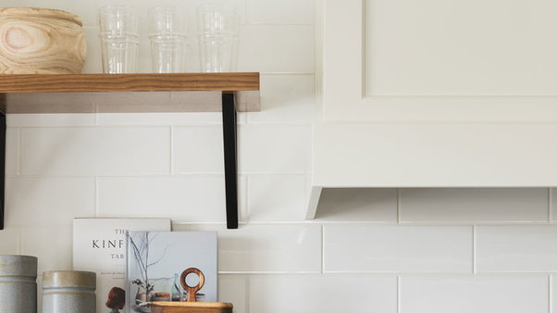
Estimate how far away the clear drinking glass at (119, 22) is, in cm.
237.9
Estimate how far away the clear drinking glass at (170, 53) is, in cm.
240.4
